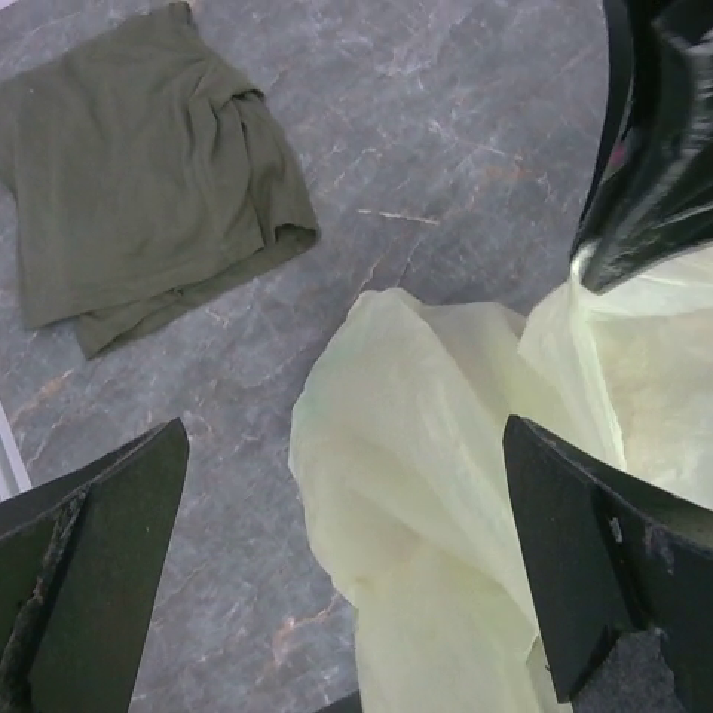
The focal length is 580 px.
Find the depth of the olive-grey cloth. Answer in mm. A rough figure will do. Spell it out.

Four hundred eighty-eight millimetres.

What would you say the width of the olive-grey cloth is in mm? A rough figure will do. Spell it out.

Two hundred thirty-eight millimetres.

